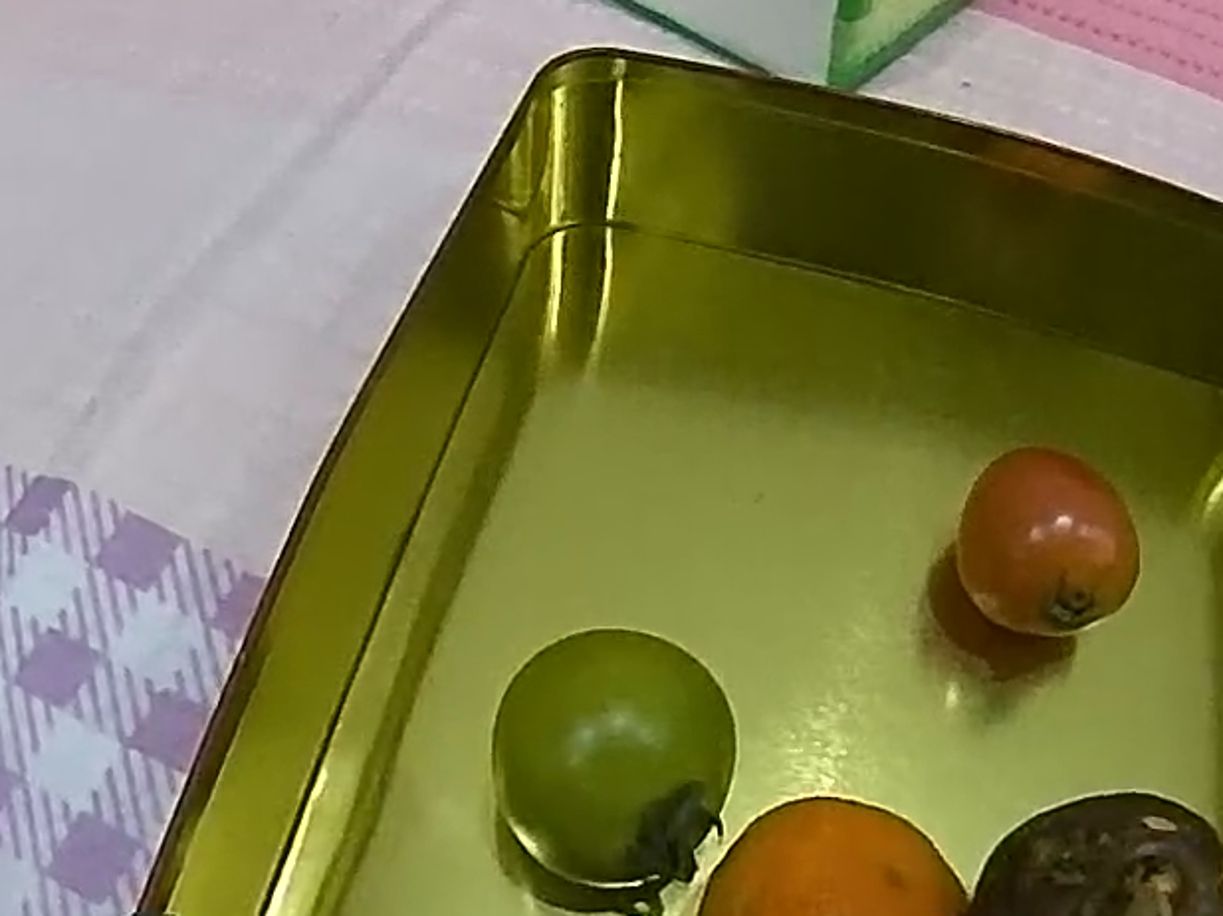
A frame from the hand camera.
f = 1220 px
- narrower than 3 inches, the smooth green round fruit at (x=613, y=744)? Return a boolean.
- true
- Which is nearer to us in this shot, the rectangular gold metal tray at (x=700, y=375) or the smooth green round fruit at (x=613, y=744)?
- the smooth green round fruit
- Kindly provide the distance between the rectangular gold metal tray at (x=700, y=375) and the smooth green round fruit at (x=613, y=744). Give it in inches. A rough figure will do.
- 4 inches
